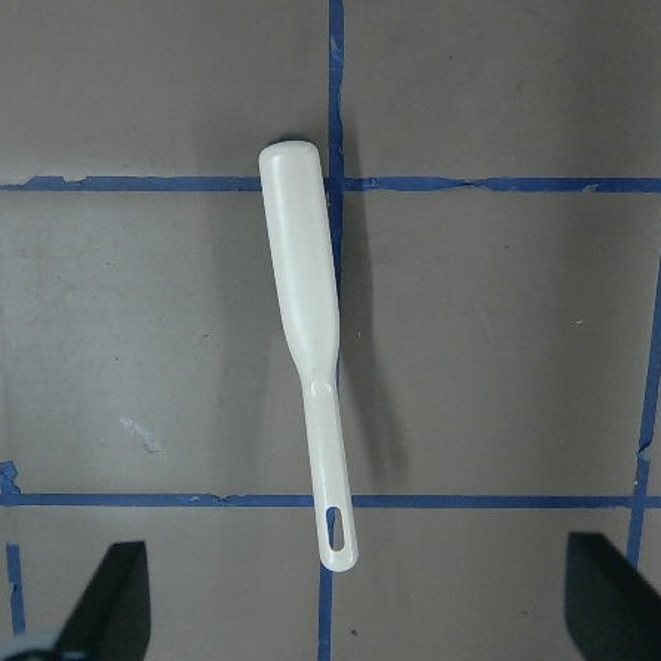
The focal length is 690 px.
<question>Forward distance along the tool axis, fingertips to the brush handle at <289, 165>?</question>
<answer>295 millimetres</answer>
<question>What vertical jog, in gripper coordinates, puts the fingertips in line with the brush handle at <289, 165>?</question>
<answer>115 millimetres up</answer>
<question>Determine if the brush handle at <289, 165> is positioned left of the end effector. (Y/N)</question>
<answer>Y</answer>
